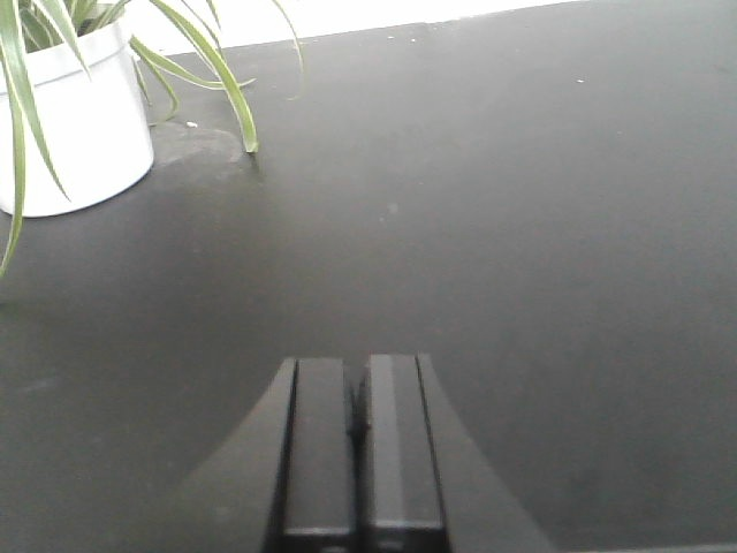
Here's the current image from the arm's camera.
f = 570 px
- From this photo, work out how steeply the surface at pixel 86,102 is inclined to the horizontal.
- 77 deg
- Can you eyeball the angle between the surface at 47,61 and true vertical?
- 25 deg
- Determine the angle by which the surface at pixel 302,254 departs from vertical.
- 90 deg
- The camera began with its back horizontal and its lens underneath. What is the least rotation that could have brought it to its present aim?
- 51 deg
